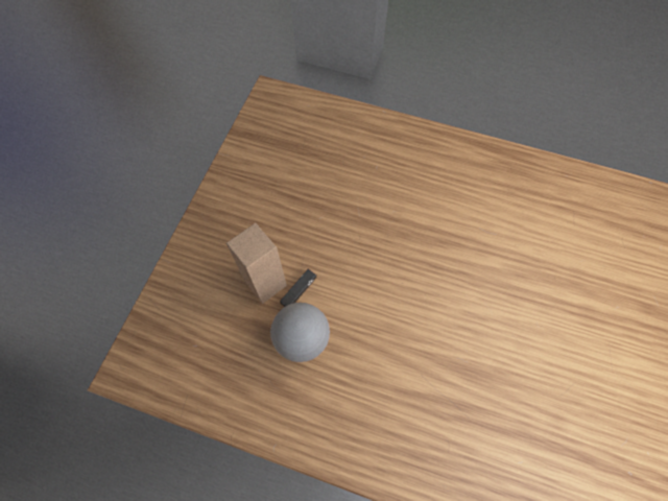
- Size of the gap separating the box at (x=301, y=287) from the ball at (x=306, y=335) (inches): 0.5 inches
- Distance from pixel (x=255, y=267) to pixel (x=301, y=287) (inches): 4.0 inches
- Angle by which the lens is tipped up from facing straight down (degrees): 25 deg
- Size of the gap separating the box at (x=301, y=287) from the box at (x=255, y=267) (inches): 0.4 inches
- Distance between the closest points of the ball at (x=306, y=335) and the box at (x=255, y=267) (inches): 1.3 inches
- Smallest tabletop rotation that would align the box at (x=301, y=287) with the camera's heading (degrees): 38 deg
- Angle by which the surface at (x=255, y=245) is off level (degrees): 0 deg
